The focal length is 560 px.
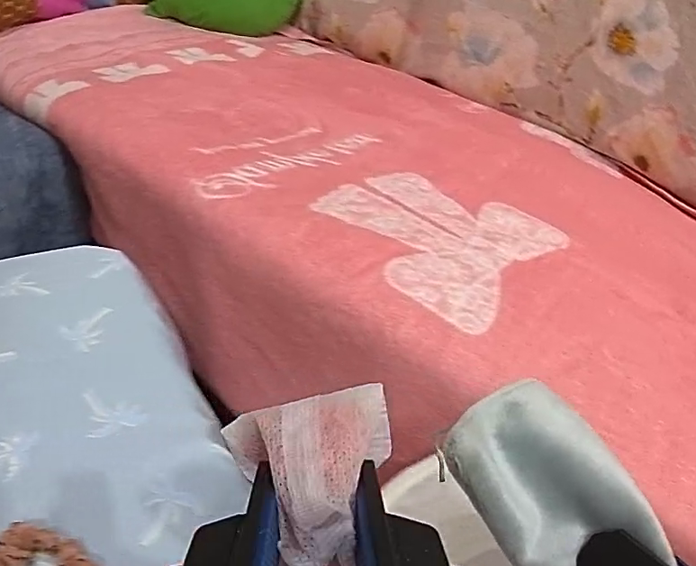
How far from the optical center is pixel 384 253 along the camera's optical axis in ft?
1.650

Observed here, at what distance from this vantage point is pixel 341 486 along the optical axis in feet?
0.376

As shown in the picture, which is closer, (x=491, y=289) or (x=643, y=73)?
(x=491, y=289)

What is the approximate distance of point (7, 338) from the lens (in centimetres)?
38.2

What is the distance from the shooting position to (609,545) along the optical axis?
0.401 ft

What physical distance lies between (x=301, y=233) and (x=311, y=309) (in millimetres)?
73

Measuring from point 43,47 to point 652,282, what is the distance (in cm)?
102.4

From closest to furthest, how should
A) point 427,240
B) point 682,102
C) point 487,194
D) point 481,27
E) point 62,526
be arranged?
point 62,526
point 427,240
point 487,194
point 682,102
point 481,27

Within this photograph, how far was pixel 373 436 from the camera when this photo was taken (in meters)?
0.117

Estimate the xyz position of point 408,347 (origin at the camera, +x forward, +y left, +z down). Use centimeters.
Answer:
(43.9, -4.8, 5.1)

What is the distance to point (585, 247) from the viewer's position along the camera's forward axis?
0.625 meters

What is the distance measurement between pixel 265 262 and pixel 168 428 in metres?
0.189

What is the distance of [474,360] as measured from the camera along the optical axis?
0.427 metres

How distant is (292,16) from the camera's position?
1.185 metres

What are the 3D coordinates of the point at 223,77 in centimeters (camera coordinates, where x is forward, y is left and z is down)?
(82.1, 19.2, -32.9)

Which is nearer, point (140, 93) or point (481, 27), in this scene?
point (140, 93)

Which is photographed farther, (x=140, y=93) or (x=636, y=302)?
(x=140, y=93)

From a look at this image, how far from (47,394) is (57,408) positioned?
0.017 meters

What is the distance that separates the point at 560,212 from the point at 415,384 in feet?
1.230

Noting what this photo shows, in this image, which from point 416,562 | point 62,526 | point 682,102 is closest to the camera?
point 416,562

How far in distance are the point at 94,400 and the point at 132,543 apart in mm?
117

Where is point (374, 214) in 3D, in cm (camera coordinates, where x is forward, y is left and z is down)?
(56.7, -2.7, -7.1)

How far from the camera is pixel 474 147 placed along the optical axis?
0.799 meters
